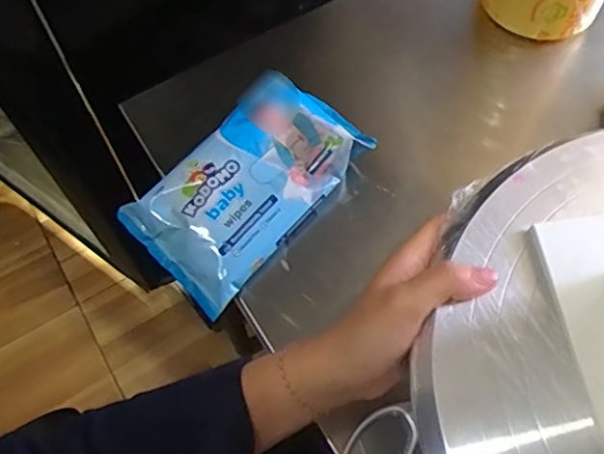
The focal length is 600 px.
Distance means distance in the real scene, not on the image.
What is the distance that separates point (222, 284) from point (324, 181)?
109 mm

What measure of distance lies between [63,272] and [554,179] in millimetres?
1146

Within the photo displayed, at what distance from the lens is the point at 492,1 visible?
0.534 m

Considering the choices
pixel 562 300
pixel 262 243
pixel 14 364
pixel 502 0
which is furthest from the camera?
pixel 14 364

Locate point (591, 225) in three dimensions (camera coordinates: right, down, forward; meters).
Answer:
(0.147, -0.001, 0.304)

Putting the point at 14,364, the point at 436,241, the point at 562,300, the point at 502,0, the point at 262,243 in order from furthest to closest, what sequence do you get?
the point at 14,364
the point at 502,0
the point at 262,243
the point at 436,241
the point at 562,300

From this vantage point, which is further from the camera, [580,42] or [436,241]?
[580,42]

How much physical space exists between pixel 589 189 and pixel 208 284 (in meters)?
0.253

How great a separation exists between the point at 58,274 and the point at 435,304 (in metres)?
1.141

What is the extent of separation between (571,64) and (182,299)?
0.886 metres

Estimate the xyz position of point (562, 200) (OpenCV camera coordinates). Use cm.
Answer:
(13.9, -1.4, 32.1)

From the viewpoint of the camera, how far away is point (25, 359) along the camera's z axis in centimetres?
120.9

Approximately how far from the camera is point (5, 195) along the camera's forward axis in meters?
1.337

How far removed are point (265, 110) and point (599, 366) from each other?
0.980 ft

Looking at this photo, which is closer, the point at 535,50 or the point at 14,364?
the point at 535,50

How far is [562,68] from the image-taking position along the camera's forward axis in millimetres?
577

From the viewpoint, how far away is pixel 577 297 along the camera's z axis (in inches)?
11.45

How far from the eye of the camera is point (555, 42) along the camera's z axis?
0.552 metres

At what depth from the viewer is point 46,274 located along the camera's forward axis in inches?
50.11

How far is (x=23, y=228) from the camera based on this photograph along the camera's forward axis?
131.1cm

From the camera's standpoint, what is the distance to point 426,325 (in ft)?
0.963

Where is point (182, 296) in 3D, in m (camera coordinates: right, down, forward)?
(-0.245, 0.142, 1.235)

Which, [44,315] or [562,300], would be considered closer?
[562,300]
